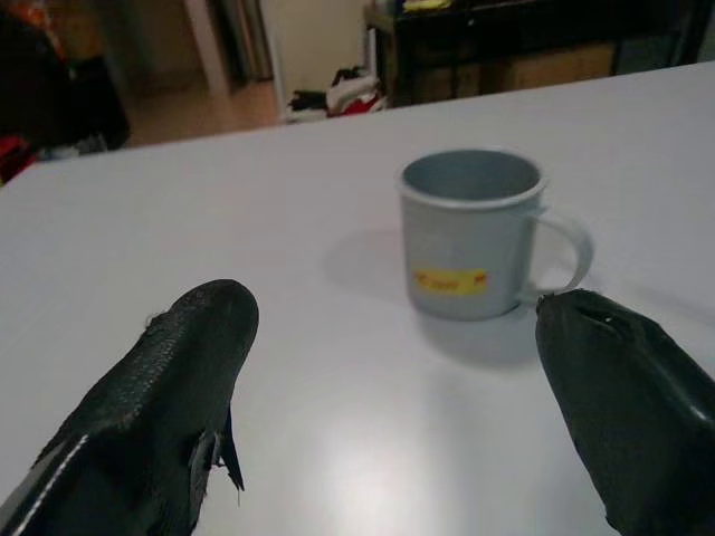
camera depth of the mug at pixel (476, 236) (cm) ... 23.5
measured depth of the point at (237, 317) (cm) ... 8.7
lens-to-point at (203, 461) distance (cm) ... 7.2
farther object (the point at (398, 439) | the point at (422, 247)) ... point at (422, 247)
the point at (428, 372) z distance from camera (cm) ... 24.9
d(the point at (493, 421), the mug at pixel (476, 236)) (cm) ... 9.2
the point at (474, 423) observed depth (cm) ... 21.9
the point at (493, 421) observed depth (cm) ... 21.8
